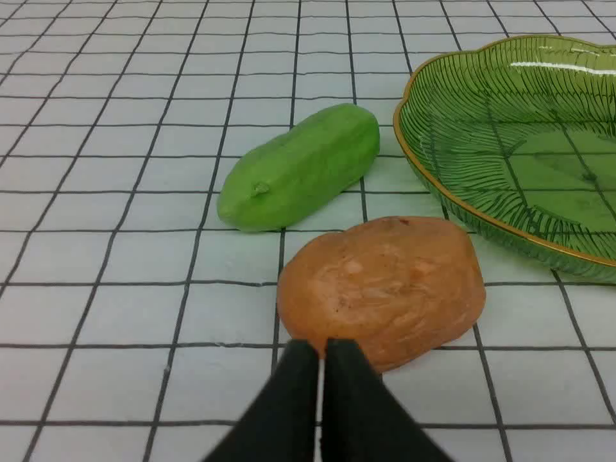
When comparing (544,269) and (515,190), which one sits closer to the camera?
(544,269)

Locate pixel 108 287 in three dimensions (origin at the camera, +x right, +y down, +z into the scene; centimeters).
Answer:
(-10.2, 2.9, 29.7)

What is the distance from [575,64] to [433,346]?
0.935 ft

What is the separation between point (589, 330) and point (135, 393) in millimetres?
211

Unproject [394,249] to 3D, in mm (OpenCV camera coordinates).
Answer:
(36, 8, 238)

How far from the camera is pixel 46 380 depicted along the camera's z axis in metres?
0.26

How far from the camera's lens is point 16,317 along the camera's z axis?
0.28m

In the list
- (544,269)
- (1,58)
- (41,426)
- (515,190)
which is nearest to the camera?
(41,426)

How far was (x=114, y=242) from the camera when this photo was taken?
12.72 inches

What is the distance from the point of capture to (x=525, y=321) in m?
0.28

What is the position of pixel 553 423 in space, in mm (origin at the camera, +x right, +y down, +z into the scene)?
(102, 80, 240)

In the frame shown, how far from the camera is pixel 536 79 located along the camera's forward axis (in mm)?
428

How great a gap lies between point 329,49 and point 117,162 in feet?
0.73

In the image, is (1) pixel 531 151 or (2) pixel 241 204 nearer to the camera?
(2) pixel 241 204

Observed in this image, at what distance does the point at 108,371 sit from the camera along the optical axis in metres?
0.26

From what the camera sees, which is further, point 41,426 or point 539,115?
point 539,115

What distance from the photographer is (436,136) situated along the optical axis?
1.283ft

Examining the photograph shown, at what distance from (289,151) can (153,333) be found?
0.12 m

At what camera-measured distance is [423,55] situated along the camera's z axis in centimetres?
50.0

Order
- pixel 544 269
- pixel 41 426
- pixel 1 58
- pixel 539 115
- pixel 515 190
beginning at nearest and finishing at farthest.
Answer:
pixel 41 426, pixel 544 269, pixel 515 190, pixel 539 115, pixel 1 58

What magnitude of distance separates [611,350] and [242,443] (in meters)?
0.24

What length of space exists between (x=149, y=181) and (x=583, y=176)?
27.3 centimetres

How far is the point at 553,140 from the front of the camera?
1.305 ft
